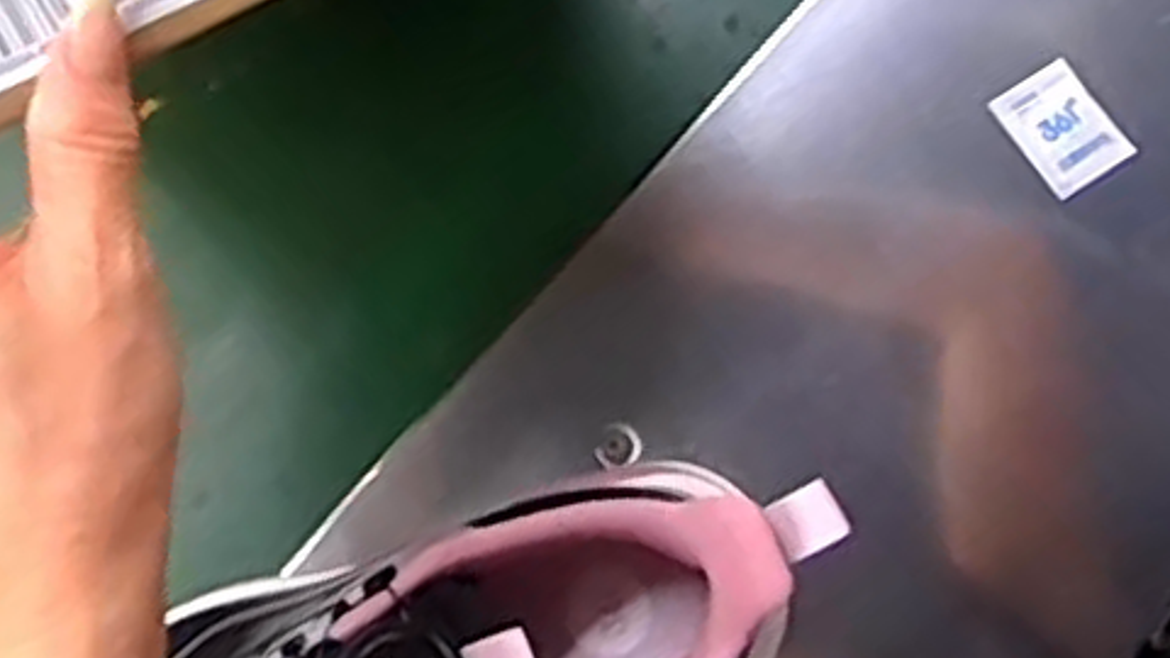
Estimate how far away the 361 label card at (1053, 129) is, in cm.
53.3
